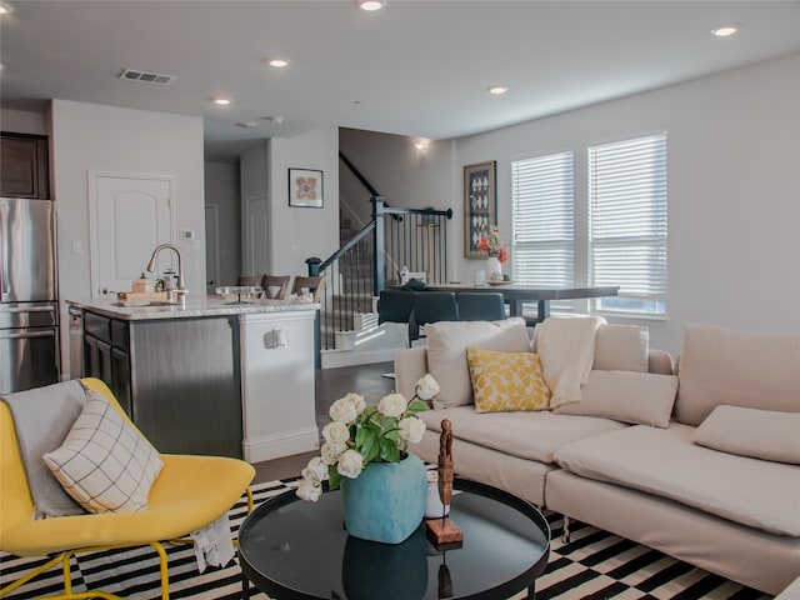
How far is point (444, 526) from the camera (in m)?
1.703
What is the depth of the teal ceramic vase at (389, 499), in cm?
165.3
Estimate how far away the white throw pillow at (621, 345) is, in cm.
311.4
